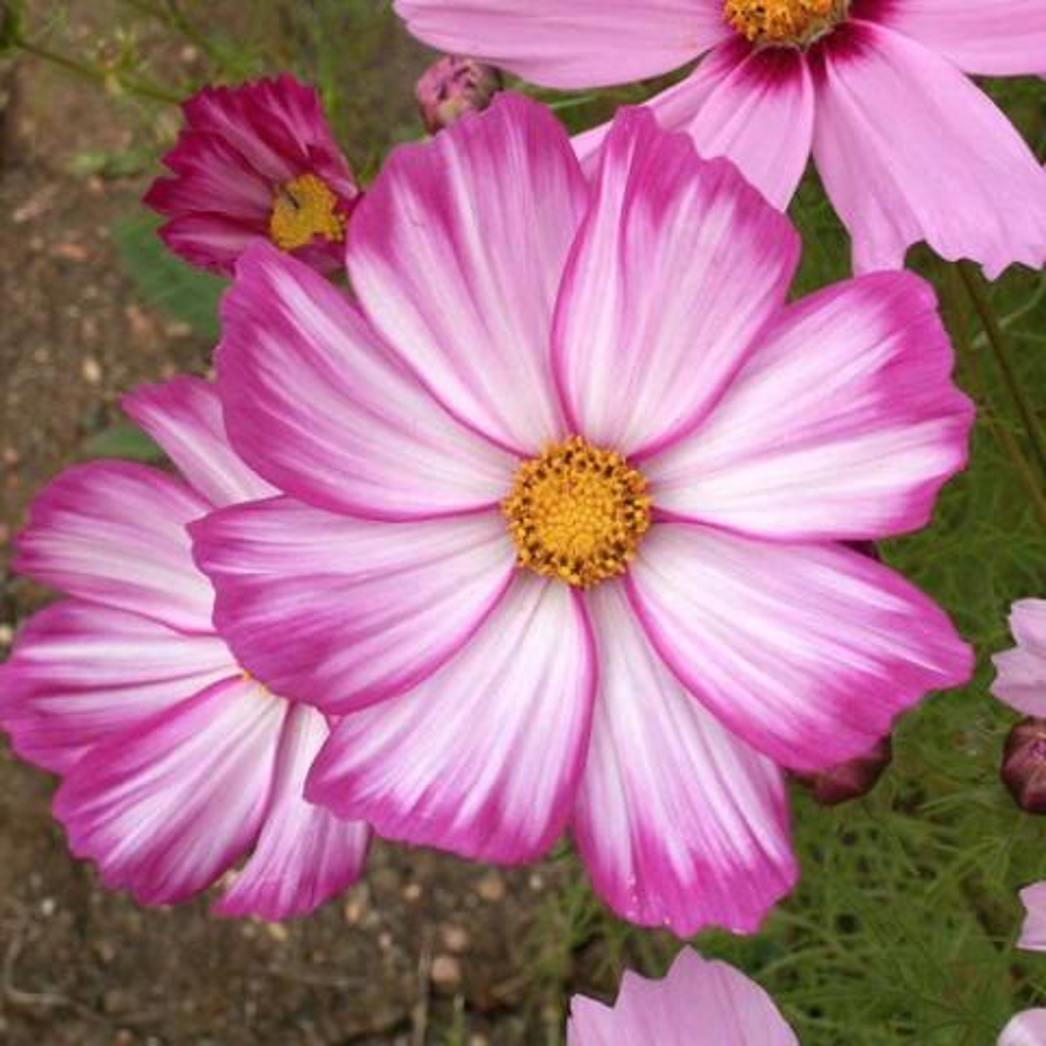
> What does the yellow disc floret located at (x=578, y=513) measure across? Report lengths in mm. Digits only.
14
> Is it the small magenta flower located at (x=256, y=177) or the pink petal located at (x=476, y=264) that's farther from the camera?
small magenta flower
> Edge to edge, how wide is the small magenta flower located at (x=256, y=177)? Report lengths in mm. Digits only.
24
> Would you mind estimating how wide the pink petal located at (x=476, y=264) is? Report lengths in mm. Digits only.
21
> Let me know whether the large cosmos bloom located at (x=585, y=508) exceeds 200 mm in width. (yes/no)
No.
> Please report the distance between the lens and the large cosmos bloom located at (x=585, y=508). Report lengths in mm. Digits only.
258
